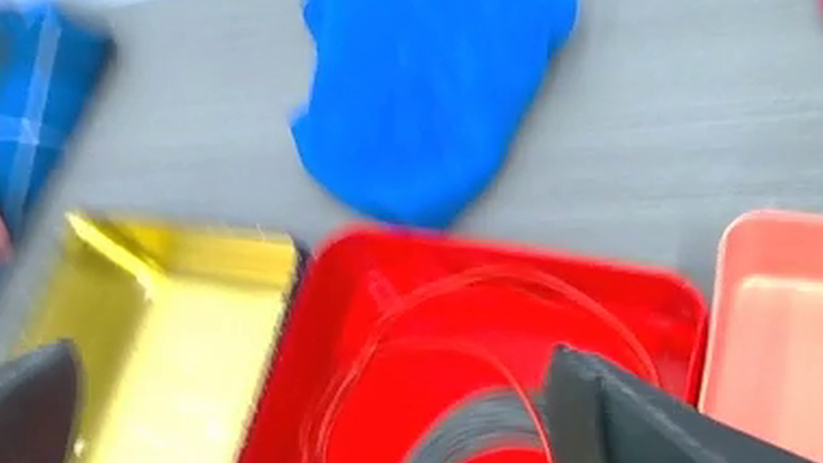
is the gripper right of the red tray at (361, 272)
=> no
The grey coil at (491, 420) sits on which side of the fingers, left or right?
=> right
